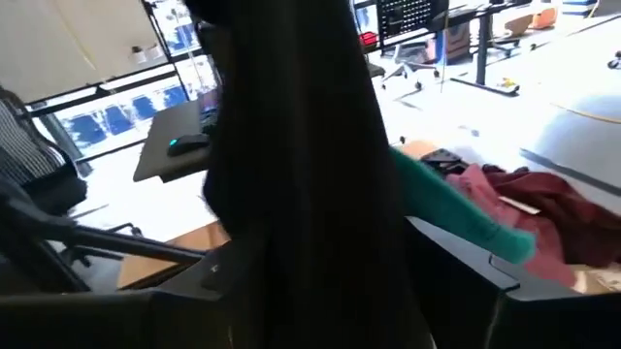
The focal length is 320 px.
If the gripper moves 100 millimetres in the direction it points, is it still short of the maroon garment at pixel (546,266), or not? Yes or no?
yes
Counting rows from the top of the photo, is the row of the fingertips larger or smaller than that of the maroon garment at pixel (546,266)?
smaller
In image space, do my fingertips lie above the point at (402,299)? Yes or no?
yes
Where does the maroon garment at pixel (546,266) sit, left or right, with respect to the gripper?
right
